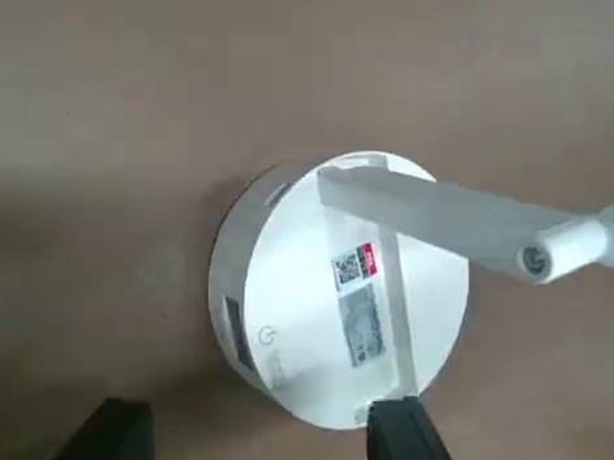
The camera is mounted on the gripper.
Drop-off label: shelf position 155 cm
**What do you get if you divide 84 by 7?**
Dividing 84 by 7 gives 12.

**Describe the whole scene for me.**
A white, round-based device with a hinged arm sits on a plain brown surface. The base carries a few stickers and a power symbol, and the arm reaches off toward the right. Two dark gripper fingers show at the bottom edge of the view.

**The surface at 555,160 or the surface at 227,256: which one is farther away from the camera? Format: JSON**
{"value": "surface at 555,160"}

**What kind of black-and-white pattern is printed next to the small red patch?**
A QR code

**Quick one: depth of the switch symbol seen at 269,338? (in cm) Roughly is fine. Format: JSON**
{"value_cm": 19}

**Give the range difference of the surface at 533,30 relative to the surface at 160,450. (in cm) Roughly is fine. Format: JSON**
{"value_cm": 10}

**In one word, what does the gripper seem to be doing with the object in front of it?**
Reaching

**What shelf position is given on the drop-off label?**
155 cm

